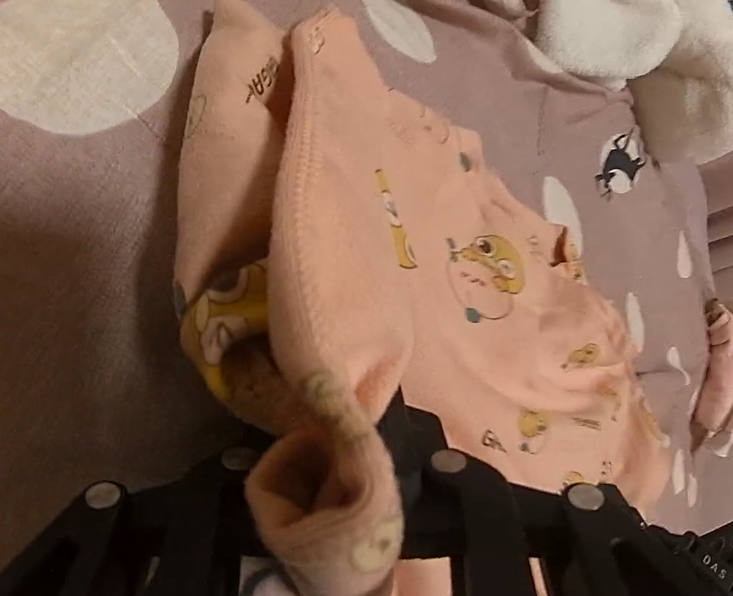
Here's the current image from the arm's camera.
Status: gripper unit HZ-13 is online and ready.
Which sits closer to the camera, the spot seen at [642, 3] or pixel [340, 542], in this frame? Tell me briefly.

The closer one is pixel [340, 542].

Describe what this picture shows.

A black gripper is at a peach garment with yellow cartoon prints, which lies on mauve bedding with pale spots, with something white and fluffy in the top right corner.

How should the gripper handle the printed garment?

Pinch a fold of the cloth gently and lift it slowly so it doesn't snag or stretch.

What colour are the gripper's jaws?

Black

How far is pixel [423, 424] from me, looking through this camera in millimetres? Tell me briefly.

98 mm from the camera.

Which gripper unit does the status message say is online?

The status message says unit HZ-13 is online.

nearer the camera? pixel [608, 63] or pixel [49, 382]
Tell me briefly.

Closer: pixel [49, 382]

